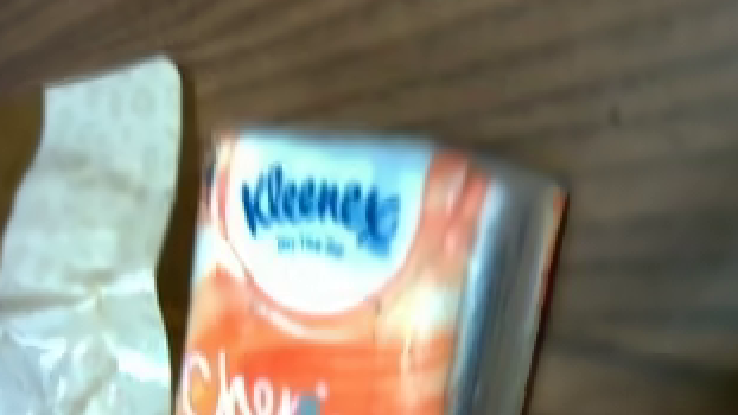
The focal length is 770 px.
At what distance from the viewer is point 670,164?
4.18 inches

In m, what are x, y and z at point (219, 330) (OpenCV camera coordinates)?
(-0.022, 0.019, 0.124)

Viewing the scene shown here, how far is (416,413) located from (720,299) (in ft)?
0.149

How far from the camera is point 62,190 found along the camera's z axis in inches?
6.84

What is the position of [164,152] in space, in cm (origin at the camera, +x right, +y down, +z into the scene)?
(-3.9, -1.1, 16.3)

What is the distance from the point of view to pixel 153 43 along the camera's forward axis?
0.568 ft

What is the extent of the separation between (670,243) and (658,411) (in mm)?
25

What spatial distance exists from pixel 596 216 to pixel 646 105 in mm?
18

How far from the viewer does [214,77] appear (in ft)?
0.531

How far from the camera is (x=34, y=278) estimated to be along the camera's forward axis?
16.8 cm

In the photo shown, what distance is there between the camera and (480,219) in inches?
3.92

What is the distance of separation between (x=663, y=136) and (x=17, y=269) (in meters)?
0.132

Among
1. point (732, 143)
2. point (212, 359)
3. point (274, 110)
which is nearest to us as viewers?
point (732, 143)

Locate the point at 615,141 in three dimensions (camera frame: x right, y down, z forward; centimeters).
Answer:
(3.7, -1.0, 11.1)

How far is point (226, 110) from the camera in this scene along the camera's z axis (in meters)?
0.160

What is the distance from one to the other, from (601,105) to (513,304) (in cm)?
3.3

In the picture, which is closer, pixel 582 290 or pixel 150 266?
pixel 582 290

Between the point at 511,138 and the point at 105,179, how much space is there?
8.8cm

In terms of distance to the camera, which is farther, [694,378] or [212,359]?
[212,359]

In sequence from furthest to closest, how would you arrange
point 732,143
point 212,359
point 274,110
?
point 274,110, point 212,359, point 732,143

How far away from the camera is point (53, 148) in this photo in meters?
0.182

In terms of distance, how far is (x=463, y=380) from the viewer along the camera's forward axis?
4.08 inches
